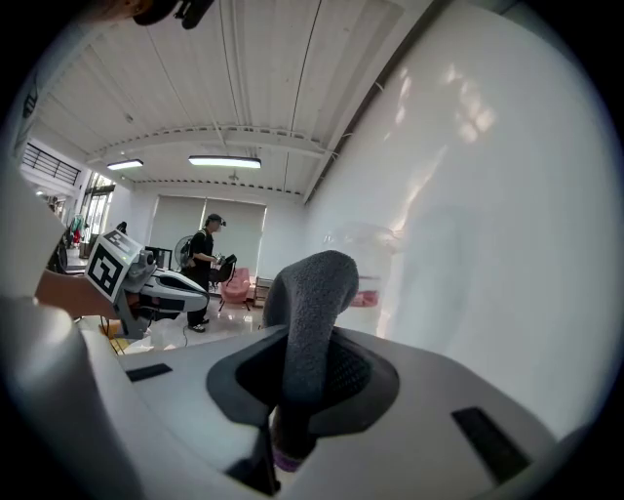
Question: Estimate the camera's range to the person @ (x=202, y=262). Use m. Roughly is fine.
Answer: 1.7 m from the camera.

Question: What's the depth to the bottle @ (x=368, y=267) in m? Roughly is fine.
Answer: The bottle @ (x=368, y=267) sits about 0.5 m away.

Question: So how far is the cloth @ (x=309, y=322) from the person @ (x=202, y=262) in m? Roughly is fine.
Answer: Approximately 2.2 m.

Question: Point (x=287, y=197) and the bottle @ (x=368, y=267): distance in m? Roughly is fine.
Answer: Just about 3.8 m.

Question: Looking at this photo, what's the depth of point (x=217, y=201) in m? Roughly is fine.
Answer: 3.6 m.

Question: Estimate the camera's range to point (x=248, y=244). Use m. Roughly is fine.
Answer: Somewhere near 3.7 m.

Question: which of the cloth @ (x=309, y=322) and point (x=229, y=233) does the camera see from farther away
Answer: Point (x=229, y=233) is more distant.

